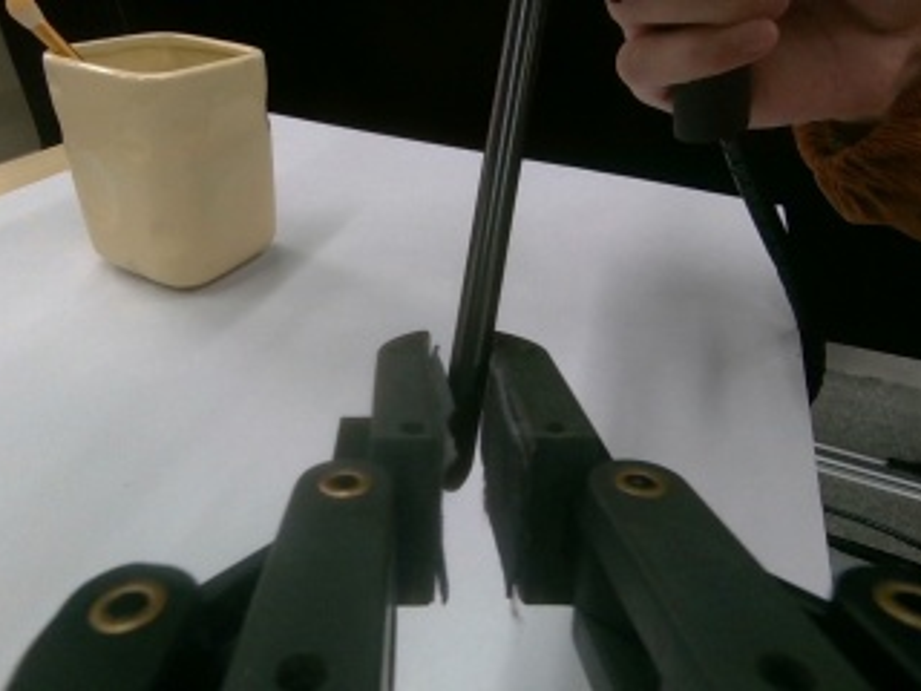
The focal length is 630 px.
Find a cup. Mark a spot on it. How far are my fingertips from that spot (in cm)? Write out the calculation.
Where the fingertips would meet: at (451, 387), depth: about 11.4 cm
Cup: at (162, 93), depth: about 26.7 cm
Forward = object depth - fingertip depth = 26.7 - 11.4 = 15.3 cm
Right of the fingertips: about -11.1 cm
Down from the fingertips: about -11.6 cm
Straight-line distance = sqrt(forward^2 + right^2 + down^2) = sqrt(15.3^2 + (-11.1)^2 + (-11.6)^2) = 22.2 cm
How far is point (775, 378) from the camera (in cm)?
29.5
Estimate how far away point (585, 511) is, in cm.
7.3
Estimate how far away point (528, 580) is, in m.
0.082
